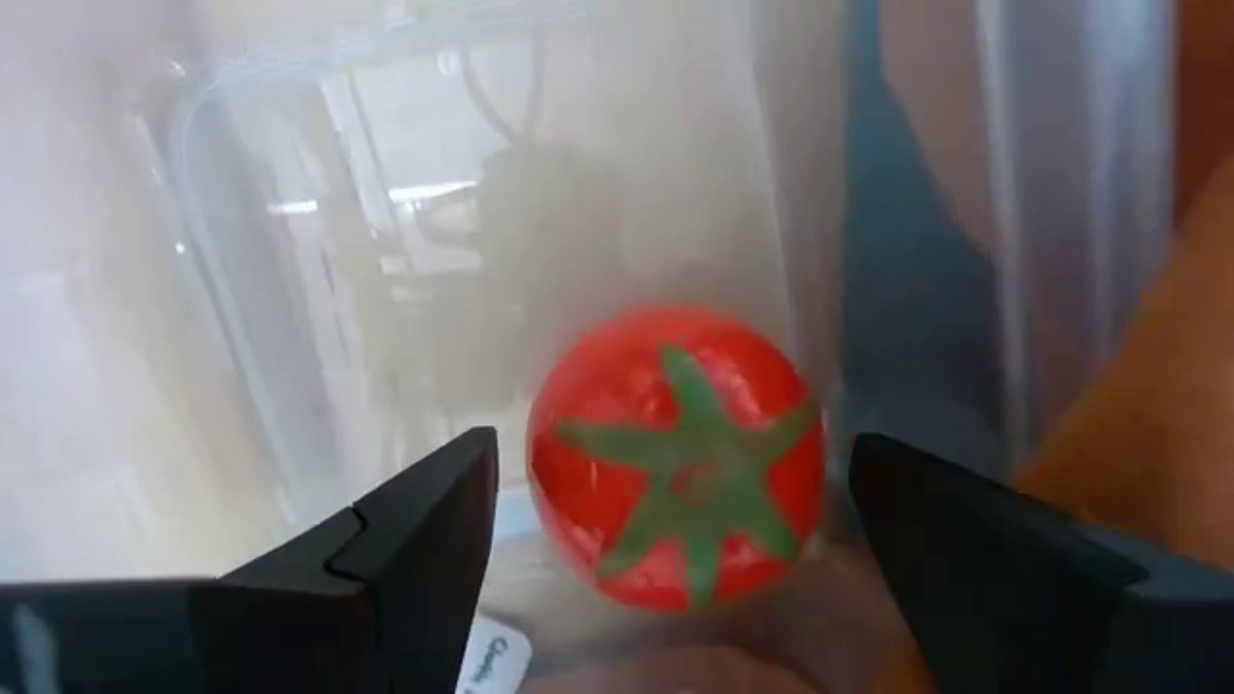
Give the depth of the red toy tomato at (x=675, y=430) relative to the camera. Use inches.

In camera coordinates, the red toy tomato at (x=675, y=430) has a depth of 3.9 in.

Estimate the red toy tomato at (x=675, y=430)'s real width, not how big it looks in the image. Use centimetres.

For the red toy tomato at (x=675, y=430), the width is 5.1 cm.

